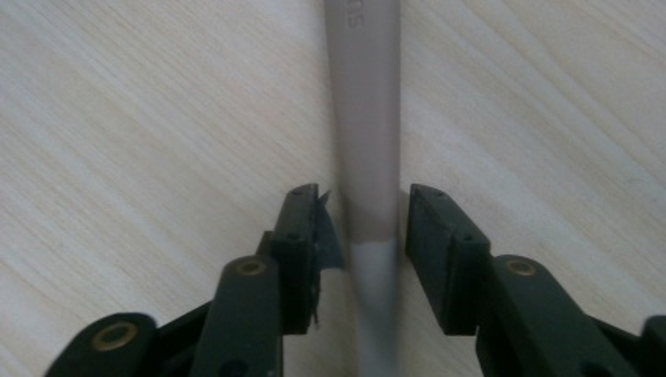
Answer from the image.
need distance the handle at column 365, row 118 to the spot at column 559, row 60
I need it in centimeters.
7.5
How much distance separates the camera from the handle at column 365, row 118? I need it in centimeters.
10.5
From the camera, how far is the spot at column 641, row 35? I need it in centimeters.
11.9
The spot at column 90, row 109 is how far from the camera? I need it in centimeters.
11.9
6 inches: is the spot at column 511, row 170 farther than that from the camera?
no
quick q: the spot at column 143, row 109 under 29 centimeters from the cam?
yes
